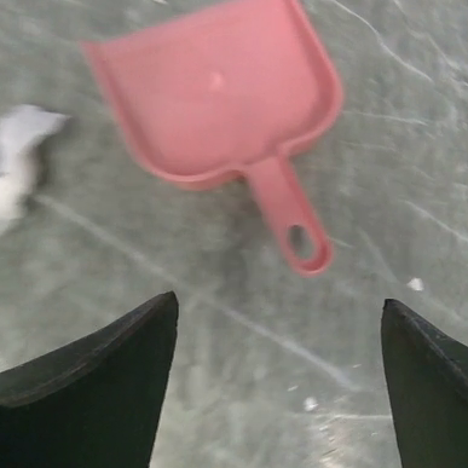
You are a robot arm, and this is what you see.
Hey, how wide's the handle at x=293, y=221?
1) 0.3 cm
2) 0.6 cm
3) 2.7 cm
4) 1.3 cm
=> 3)
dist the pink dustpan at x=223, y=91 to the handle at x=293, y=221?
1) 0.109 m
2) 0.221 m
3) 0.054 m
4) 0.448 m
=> 1)
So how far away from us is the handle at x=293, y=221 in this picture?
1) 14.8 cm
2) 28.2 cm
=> 2)
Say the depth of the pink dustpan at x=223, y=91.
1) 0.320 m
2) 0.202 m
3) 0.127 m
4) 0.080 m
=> 1)
